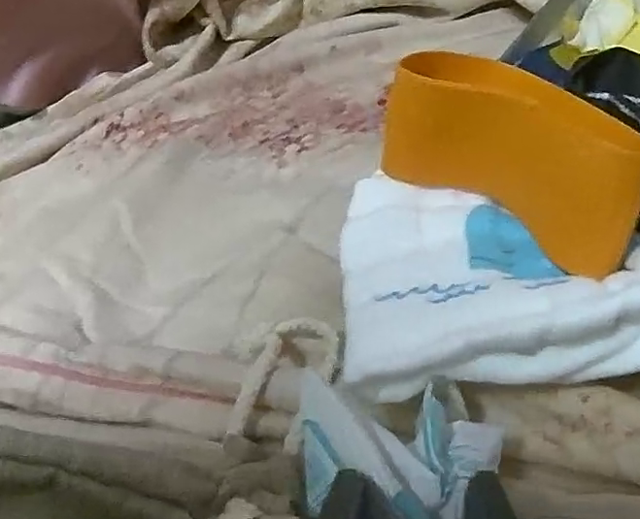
[INFO] dist the surface at (501, 139) to the surface at (101, 244): 212 mm.
[INFO] distance camera to the surface at (121, 227): 365 mm.
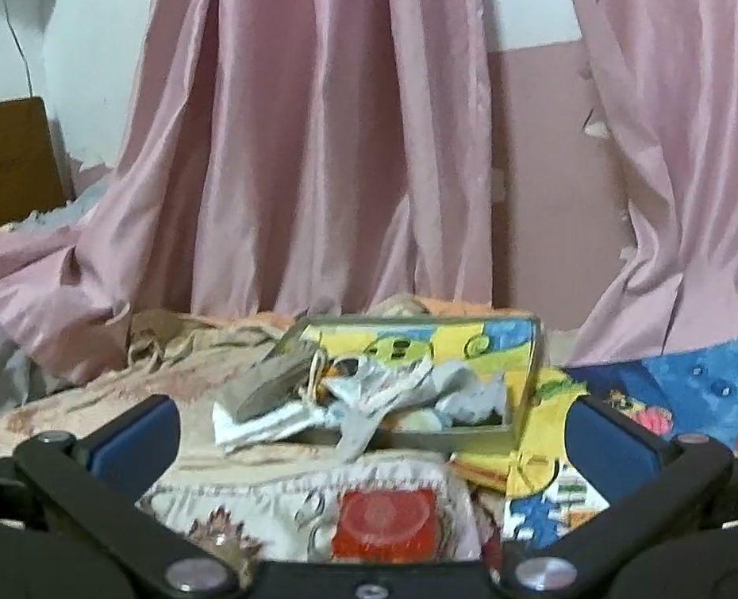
[INFO] dist the surface at (633, 445) to the surface at (524, 145): 801 mm.
[INFO] distance camera to the surface at (48, 350): 819 mm.
